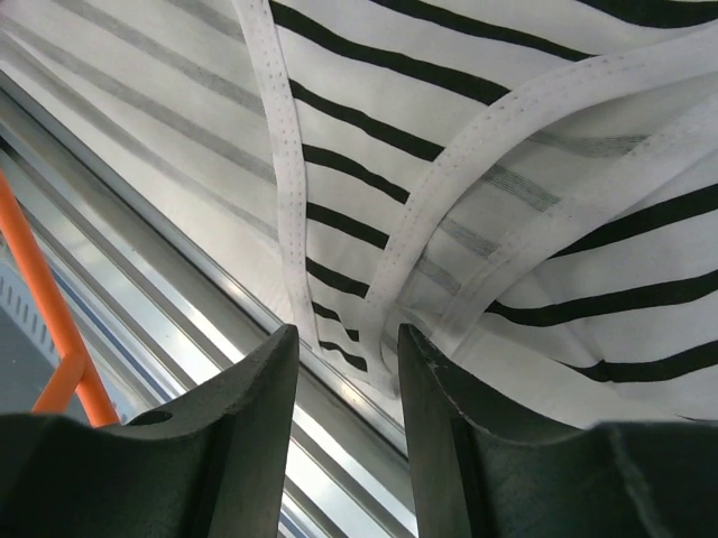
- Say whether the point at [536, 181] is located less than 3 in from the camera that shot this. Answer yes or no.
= no
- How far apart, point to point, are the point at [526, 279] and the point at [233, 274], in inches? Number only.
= 5.4
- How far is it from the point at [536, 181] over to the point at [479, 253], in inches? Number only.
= 0.9
